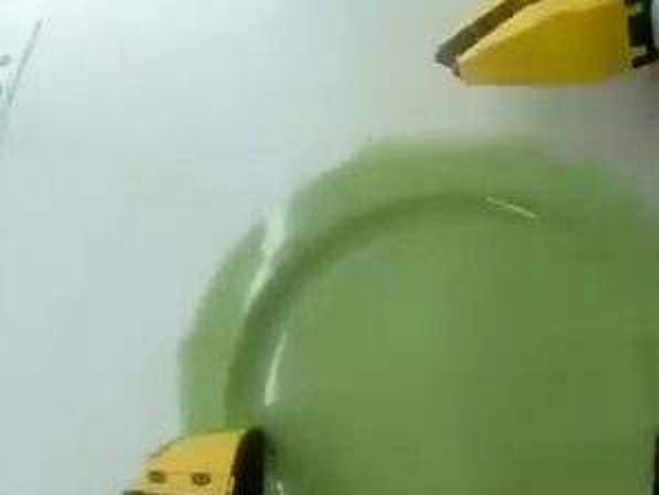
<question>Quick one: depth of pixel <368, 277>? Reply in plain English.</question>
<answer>About 131 millimeters from the camera.</answer>
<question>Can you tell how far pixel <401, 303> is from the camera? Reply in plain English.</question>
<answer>Maybe 129 millimeters.</answer>
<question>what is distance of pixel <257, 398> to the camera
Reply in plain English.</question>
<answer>Looks like 132 millimeters.</answer>
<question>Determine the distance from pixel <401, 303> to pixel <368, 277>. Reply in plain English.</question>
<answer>The distance is about 12 millimeters.</answer>
